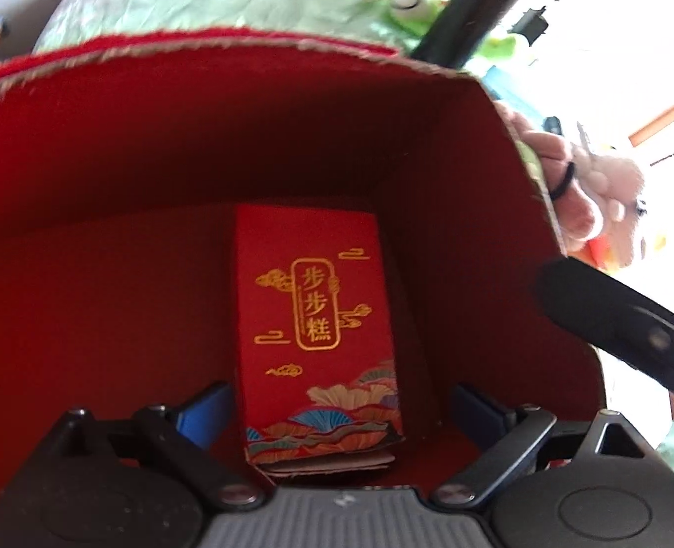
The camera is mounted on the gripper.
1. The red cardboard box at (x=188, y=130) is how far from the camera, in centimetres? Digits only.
16.3
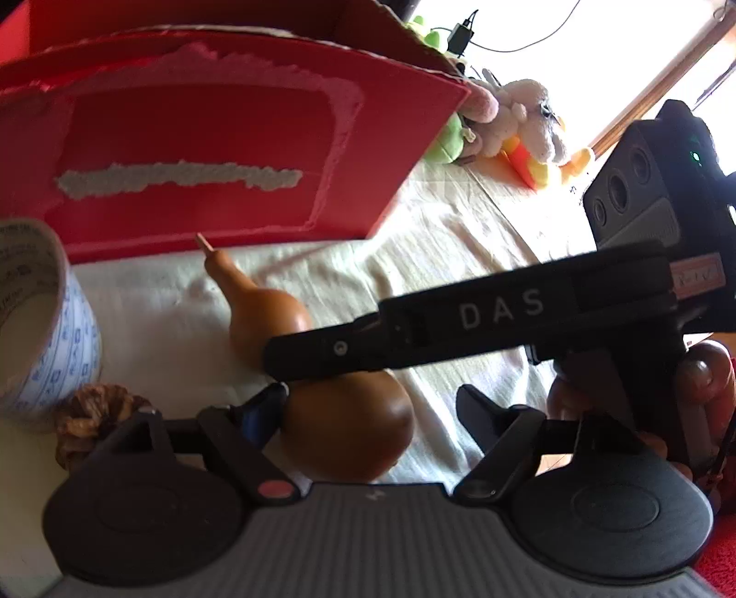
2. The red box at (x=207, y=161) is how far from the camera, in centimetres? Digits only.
12.6
